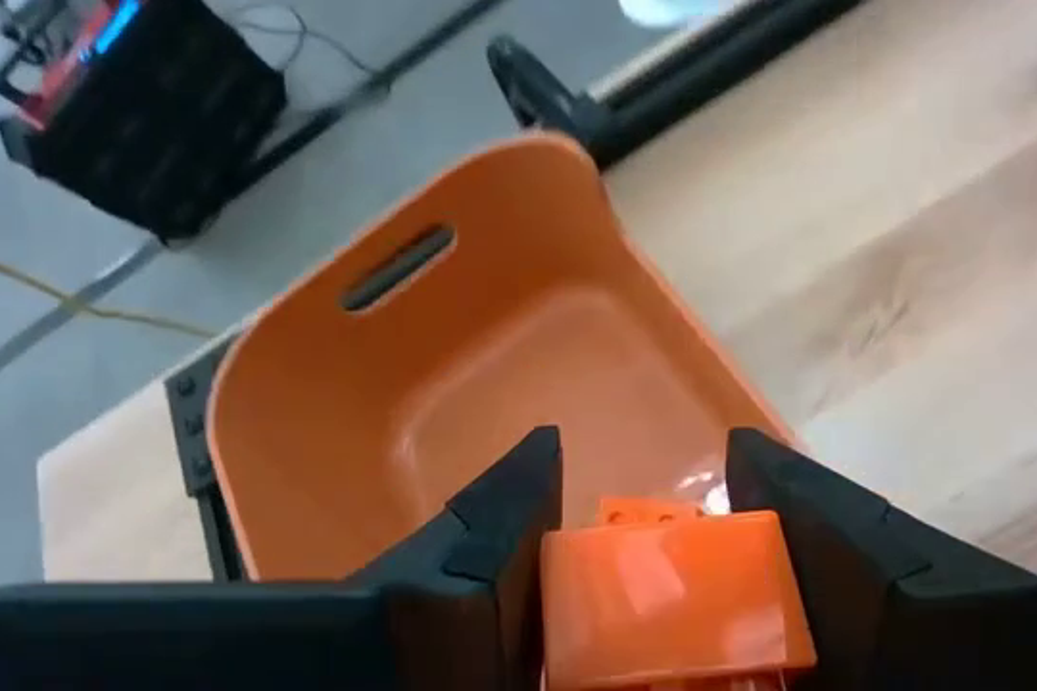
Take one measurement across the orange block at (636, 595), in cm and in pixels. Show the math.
Real size ≈ 3.1 cm
Edges: (542, 595), (799, 595)
Size in pixels = 799 - 542 = 257 px
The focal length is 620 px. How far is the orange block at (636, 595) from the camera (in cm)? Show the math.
Depth = focal length × real size / size in pixels = 620 × 3.1 / 257 = 7.5 cm
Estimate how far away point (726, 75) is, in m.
0.265
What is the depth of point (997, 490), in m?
0.191
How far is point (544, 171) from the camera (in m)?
0.196
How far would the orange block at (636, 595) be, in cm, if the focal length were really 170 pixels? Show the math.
Depth = focal length × real size / size in pixels = 170 × 3.1 / 257 = 2.1 cm
